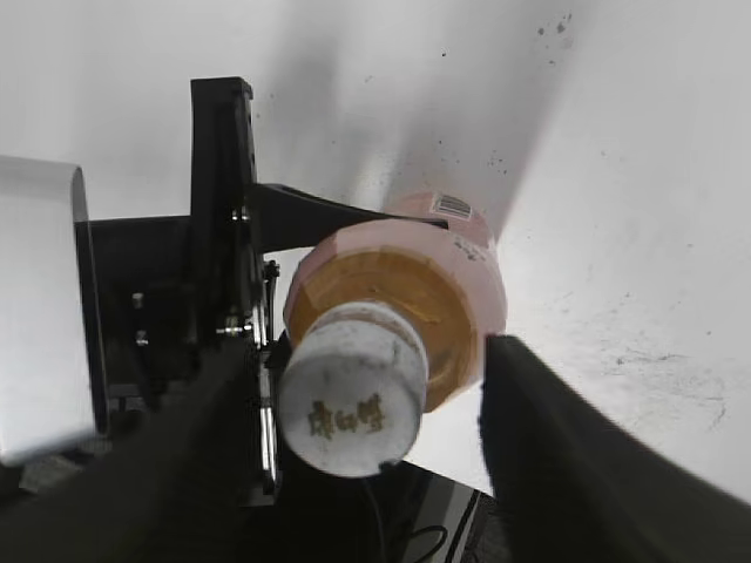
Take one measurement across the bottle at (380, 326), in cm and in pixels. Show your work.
True size ≈ 5.5 cm
Edge pixels: (307, 256), (451, 395)
Size in pixels = √((451 - 307)² + (395 - 256)²) = 200 px
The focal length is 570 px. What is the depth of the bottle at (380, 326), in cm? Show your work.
Depth = focal length × true size / size in pixels = 570 × 5.5 / 200 = 15.7 cm
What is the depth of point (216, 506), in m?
0.090
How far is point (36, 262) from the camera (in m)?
0.131
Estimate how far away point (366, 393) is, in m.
0.111
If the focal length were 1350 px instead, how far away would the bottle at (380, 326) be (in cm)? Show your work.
Depth = focal length × true size / size in pixels = 1350 × 5.5 / 200 = 37.1 cm
